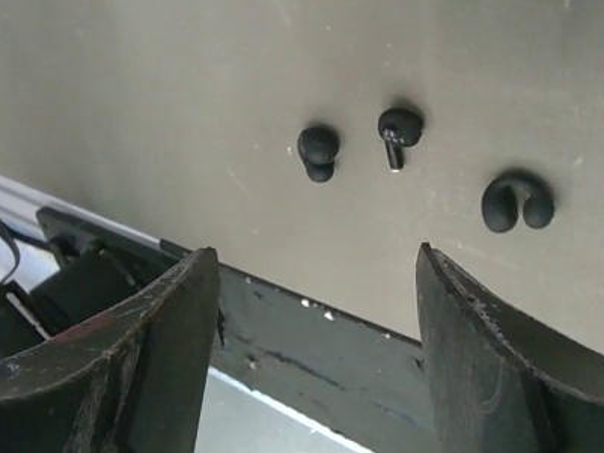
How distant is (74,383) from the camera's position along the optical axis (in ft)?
0.233

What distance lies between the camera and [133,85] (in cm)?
33.6

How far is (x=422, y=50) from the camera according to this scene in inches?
8.47

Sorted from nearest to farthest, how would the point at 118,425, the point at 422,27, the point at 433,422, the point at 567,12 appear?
the point at 118,425 < the point at 567,12 < the point at 422,27 < the point at 433,422

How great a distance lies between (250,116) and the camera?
293 millimetres

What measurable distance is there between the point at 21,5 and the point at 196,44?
0.148 m

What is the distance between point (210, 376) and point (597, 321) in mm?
329

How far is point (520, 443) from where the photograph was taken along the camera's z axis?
72mm

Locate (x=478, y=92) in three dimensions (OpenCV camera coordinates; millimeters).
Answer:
(65, -50, 212)

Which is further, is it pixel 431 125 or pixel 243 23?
pixel 243 23

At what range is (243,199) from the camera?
13.25 inches

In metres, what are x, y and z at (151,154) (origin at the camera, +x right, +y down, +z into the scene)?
(-0.093, -0.045, 0.367)

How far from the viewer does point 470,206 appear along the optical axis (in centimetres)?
24.4

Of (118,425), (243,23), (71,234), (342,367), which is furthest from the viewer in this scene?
(71,234)

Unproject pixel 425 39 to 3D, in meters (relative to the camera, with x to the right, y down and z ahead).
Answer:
(0.046, -0.069, 0.212)

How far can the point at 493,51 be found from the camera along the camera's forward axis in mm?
199

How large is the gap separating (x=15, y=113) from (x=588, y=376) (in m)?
0.462

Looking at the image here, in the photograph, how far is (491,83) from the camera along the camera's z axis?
0.676ft

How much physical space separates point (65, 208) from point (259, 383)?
0.693ft

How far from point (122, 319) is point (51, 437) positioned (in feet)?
0.126

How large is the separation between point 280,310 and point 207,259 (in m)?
0.247

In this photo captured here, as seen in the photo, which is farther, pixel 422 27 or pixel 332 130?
pixel 332 130

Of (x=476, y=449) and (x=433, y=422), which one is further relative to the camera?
(x=433, y=422)
